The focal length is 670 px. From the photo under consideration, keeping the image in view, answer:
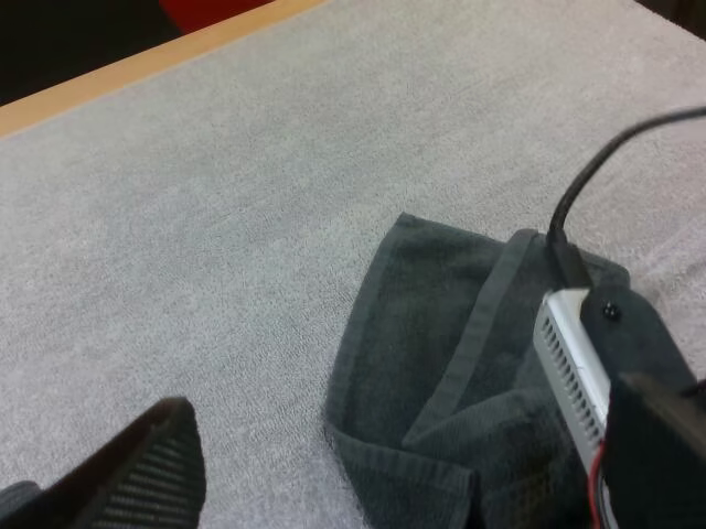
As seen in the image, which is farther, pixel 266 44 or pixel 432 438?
pixel 266 44

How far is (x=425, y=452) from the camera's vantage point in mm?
388

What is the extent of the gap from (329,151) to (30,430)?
0.297 metres

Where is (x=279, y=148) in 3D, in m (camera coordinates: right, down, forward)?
(-0.073, -0.105, 0.552)

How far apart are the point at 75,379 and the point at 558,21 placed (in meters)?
0.542

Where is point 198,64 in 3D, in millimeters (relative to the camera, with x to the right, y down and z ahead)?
(-154, -192, 612)

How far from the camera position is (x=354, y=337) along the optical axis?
445mm

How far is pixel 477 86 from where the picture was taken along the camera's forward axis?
1.982 feet

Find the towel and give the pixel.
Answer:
(441, 332)

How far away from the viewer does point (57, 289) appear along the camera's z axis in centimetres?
46.4

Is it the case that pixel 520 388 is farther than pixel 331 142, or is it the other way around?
pixel 331 142

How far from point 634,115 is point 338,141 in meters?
0.258

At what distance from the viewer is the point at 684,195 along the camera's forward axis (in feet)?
1.733

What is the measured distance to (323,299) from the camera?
1.520ft

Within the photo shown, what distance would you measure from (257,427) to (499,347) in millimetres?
160

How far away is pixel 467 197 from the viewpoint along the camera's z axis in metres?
0.524

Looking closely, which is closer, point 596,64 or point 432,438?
point 432,438

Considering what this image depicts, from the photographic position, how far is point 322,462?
39.4cm
